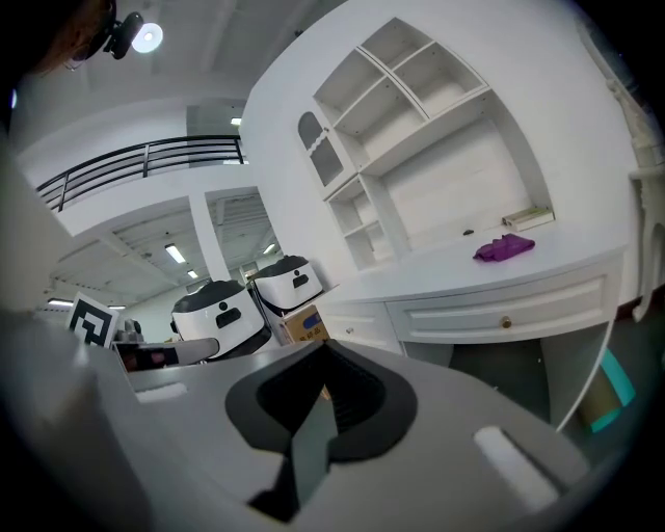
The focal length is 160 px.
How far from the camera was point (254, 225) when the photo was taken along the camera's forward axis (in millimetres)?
3820

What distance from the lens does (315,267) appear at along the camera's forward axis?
1629 millimetres

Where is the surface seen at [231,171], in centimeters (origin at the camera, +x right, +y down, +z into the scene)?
(-139.7, -128.3, 180.4)

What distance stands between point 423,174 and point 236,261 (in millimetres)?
5287

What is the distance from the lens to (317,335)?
959mm

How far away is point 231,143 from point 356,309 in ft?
10.529

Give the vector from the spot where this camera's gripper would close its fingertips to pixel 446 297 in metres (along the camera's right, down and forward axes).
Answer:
(0.266, 0.024, 0.195)

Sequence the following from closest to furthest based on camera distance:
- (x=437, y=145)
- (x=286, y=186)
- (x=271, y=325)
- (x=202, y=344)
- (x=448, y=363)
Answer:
(x=202, y=344) → (x=437, y=145) → (x=448, y=363) → (x=271, y=325) → (x=286, y=186)

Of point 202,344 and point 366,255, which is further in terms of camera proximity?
point 366,255

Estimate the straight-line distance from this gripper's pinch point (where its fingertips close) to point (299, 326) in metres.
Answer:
0.893

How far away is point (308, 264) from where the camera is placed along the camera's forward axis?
4.696 feet

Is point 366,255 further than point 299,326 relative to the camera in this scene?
Yes

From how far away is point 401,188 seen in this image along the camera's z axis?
801mm

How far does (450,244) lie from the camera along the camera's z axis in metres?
0.633

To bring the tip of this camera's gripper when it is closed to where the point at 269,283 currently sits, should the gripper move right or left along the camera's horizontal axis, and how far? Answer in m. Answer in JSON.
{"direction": "left", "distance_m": 0.482}

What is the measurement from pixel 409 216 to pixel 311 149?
2.373 ft

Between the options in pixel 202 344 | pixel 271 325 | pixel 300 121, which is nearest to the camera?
pixel 202 344

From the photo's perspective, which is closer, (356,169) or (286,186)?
(356,169)

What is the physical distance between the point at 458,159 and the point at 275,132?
173.6cm

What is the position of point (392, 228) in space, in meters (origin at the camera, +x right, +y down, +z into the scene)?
(0.319, -0.183, 0.772)

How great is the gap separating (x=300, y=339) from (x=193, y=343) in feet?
2.761

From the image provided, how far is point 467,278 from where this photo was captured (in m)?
0.291

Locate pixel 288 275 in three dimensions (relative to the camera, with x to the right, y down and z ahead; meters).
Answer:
(-0.345, 0.103, 1.249)

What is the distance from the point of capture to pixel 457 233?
666 mm

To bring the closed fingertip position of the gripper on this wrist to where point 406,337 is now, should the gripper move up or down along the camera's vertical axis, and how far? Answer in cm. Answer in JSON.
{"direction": "down", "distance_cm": 16.4}

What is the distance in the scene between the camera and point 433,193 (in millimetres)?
691

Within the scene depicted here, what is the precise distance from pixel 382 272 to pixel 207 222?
2005 millimetres
